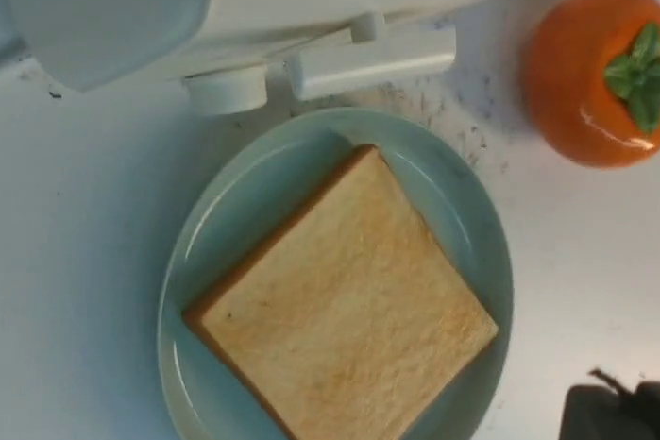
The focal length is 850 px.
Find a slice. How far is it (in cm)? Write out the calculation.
Pixel: (344, 320)
Endpoints: (265, 408), (438, 246)
Span in pixels = √((438 - 265)² + (408 - 246)²) = 237 px
Actual span ≈ 11.0 cm
Distance = focal length × actual span / span in pixels = 850 × 11.0 / 237 = 39.5 cm
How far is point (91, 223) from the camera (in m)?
0.347
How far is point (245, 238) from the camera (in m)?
0.373
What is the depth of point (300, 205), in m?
0.367
